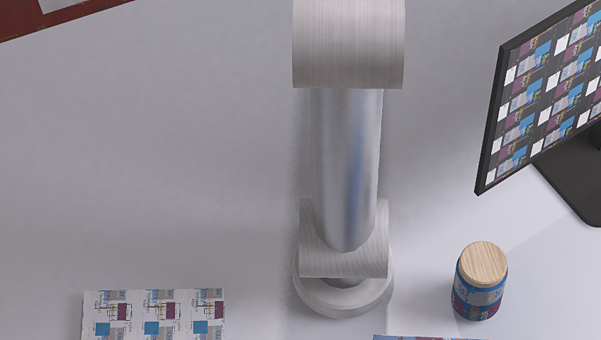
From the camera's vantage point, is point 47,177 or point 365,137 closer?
point 365,137

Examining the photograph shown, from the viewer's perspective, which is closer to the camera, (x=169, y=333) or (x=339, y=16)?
(x=339, y=16)

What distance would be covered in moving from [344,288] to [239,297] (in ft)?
0.458

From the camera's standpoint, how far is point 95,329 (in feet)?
6.131

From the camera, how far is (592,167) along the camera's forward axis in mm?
1982

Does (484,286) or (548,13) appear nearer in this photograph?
(484,286)

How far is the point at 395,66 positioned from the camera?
4.697ft

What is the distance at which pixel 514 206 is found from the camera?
196.6 centimetres

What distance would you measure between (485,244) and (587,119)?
20.5 centimetres

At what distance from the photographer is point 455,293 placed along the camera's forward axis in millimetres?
1854

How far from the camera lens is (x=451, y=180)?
1.987 m

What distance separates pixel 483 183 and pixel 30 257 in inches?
23.55

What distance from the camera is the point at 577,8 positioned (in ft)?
5.181

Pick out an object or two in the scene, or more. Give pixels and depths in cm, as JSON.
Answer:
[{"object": "jar", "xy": [479, 281], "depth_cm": 178.9}]

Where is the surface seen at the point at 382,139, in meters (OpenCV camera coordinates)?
(0.111, -0.041, 2.020)

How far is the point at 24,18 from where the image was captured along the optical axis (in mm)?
2876

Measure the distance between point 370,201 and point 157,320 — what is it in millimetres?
346

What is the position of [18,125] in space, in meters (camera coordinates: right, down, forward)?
(-0.387, -0.062, 2.041)
